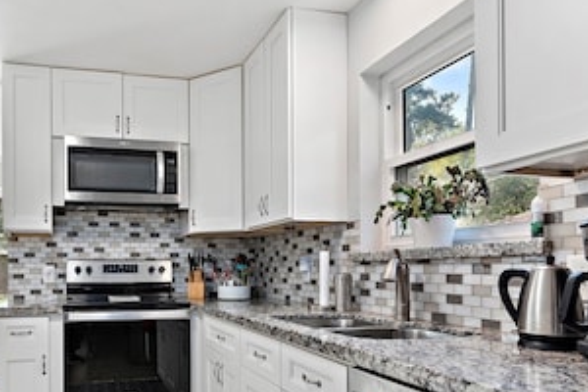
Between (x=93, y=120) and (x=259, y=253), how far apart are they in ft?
4.87

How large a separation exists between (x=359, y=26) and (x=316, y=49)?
214 millimetres

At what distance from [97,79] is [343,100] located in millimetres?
1527

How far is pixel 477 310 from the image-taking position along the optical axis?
176 centimetres

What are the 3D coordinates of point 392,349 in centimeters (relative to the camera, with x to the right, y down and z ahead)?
(24, 41, 124)

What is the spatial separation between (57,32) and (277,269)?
193cm

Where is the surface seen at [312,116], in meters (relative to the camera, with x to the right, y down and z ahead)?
(0.05, -0.37, 2.43)

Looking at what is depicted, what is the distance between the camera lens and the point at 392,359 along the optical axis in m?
1.12

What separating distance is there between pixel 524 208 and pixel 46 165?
7.88 feet

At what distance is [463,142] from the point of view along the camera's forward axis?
2.08m

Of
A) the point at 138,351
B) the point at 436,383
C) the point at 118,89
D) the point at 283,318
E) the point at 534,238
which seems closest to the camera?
the point at 436,383

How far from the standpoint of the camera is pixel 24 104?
2561mm

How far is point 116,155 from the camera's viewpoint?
2760mm

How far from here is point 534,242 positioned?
1587 millimetres

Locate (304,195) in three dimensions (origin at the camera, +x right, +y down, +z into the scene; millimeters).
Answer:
(16, 15, 2341)

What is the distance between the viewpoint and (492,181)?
6.54ft

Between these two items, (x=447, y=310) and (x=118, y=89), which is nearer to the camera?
(x=447, y=310)

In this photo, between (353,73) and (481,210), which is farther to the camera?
(353,73)

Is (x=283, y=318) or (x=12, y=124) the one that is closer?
(x=283, y=318)

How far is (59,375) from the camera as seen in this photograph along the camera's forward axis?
7.26 ft

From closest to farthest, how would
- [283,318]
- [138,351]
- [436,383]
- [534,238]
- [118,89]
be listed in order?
[436,383] → [534,238] → [283,318] → [138,351] → [118,89]

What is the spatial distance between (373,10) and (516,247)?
1.31 m

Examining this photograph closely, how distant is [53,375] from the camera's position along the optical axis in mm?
2201
